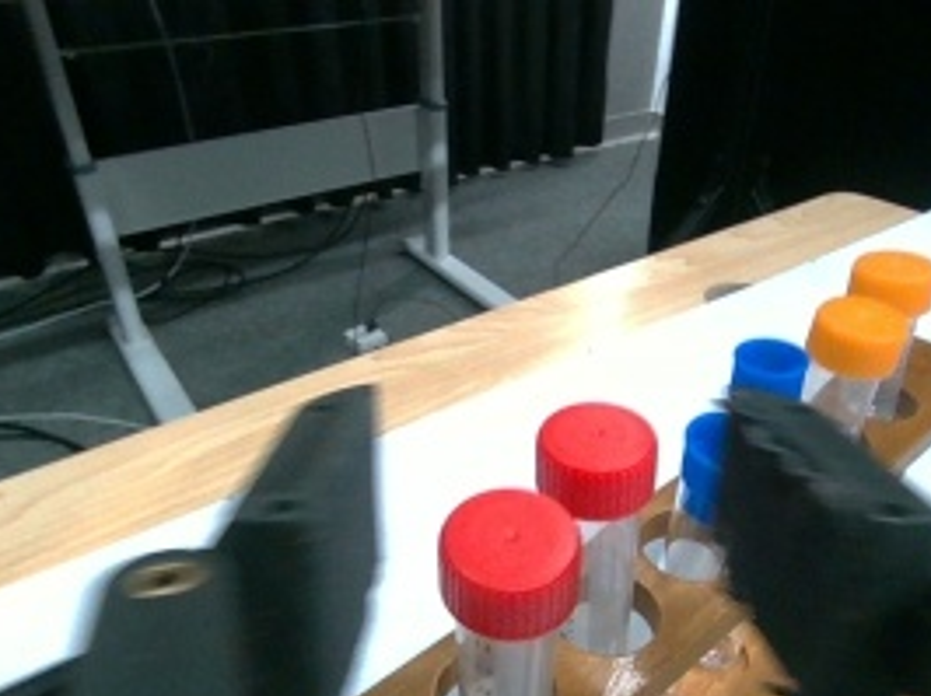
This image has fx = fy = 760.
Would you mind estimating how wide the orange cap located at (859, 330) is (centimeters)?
approx. 2.1cm
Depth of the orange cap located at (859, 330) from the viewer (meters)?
approx. 0.174m
